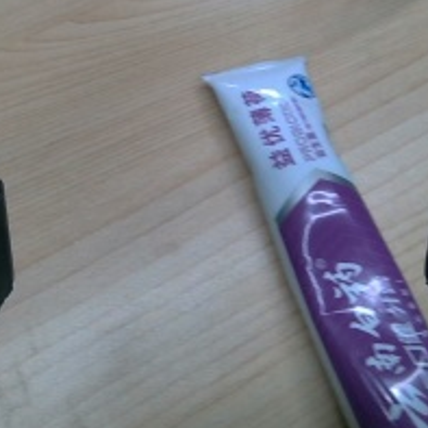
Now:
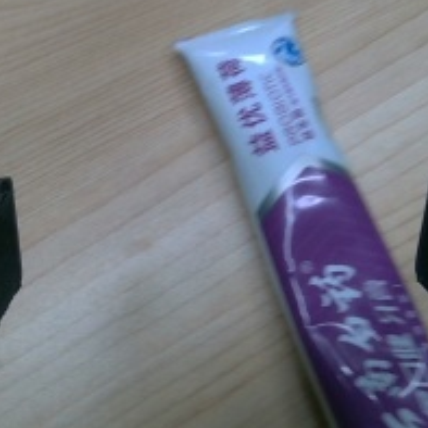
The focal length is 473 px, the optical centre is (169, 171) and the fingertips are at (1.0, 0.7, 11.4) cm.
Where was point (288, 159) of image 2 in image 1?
[304, 172]
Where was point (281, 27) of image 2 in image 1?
[295, 66]
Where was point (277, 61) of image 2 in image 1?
[292, 93]
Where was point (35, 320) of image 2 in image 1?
[70, 311]
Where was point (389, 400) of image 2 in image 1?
[396, 377]
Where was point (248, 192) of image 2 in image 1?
[268, 201]
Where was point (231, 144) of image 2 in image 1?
[253, 160]
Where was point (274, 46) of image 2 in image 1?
[290, 81]
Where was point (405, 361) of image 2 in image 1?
[408, 345]
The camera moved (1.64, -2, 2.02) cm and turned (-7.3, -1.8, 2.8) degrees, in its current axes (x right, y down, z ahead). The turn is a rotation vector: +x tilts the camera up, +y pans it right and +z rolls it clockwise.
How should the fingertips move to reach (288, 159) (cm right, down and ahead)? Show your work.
Same point in image 1: (304, 172)
Lens distortion: small
Corrected for the turn = (304, 172) rotated by (7.3, 1.8, -2.8) degrees = (320, 104)
Shift in y = 104 - 159 = -55 px
Pixels from centre = 104 - 171 = -67 px
Depth = (focal length × move down - pixels from centre × move ahead) / shift = (473 × (-2) - (-67) × 2.02) / (-55) = (-946 - (-135.34)) / (-55) = -810.66 / (-55) = 14.7 cm
Right of the camera = (x - centre x) × depth / focal length = (288 - 169) × 14.7 / 473 = 3.7 cm
Down from the camera = (y - centre y) × depth / focal length = (159 - 171) × 14.7 / 473 = -0.4 cm
Offset = (right, down, depth) - fingertips = (3.7, -0.4, 14.7) - (1.0, 0.7, 11.4) = (2.7, -1.1, 3.3) cm
Between the fingers? no
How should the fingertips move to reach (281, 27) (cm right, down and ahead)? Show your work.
Same point in image 1: (295, 66)
Lens distortion: small
Corrected for the turn = (295, 66) rotated by (7.3, 1.8, -2.8) degrees = (309, -8)
Shift in y = -8 - 27 = -35 px
Pixels from centre = -8 - 171 = -179 px
Depth = (focal length × move down - pixels from centre × move ahead) / shift = (473 × (-2) - (-179) × 2.02) / (-35) = (-946 - (-361.58)) / (-35) = -584.42 / (-35) = 16.7 cm
Right of the camera = (x - centre x) × depth / focal length = (281 - 169) × 16.7 / 473 = 4.0 cm
Down from the camera = (y - centre y) × depth / focal length = (27 - 171) × 16.7 / 473 = -5.1 cm
Offset = (right, down, depth) - fingertips = (4.0, -5.1, 16.7) - (1.0, 0.7, 11.4) = (3.0, -5.8, 5.3) cm
Between the fingers? no
